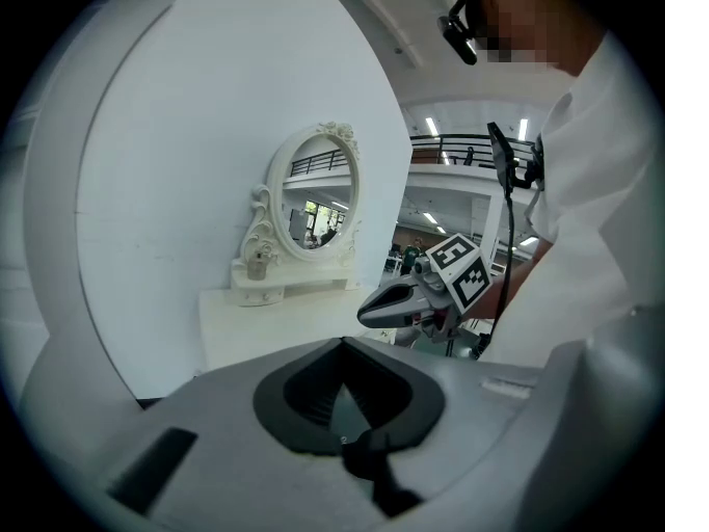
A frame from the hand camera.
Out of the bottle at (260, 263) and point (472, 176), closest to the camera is the bottle at (260, 263).
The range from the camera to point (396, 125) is forty-three inches.
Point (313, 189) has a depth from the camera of thirty inches.
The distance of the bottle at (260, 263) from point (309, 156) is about twenty-two inches.
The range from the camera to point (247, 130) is eighteen inches.
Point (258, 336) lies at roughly seventeen inches from the camera.
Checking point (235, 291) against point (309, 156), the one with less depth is point (235, 291).
